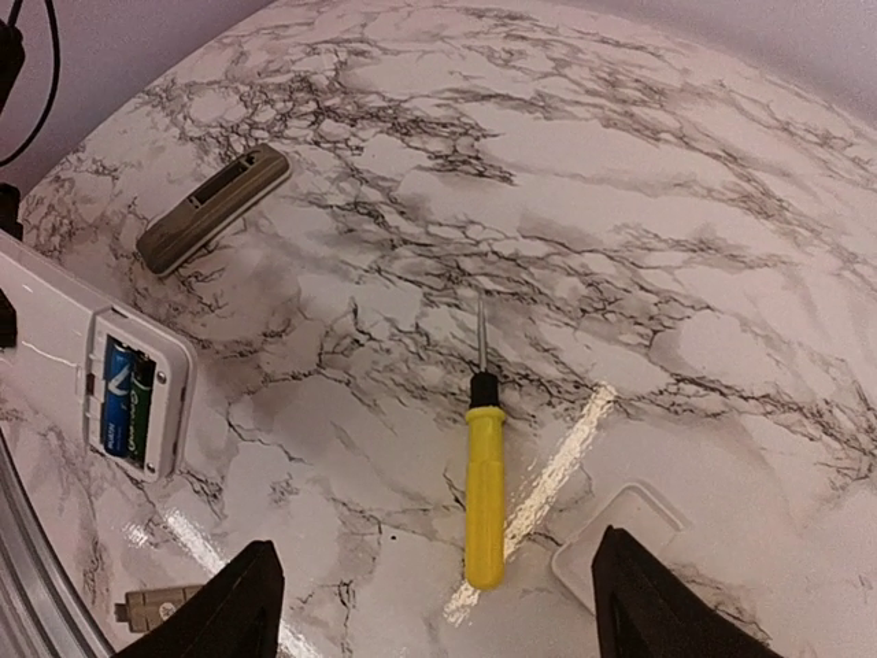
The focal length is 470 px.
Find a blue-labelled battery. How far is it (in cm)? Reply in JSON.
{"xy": [119, 357], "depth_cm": 12.2}
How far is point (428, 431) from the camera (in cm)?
22.7
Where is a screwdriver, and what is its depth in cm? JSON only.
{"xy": [485, 473], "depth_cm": 19.6}
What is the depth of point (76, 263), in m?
0.343
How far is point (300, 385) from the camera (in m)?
0.250
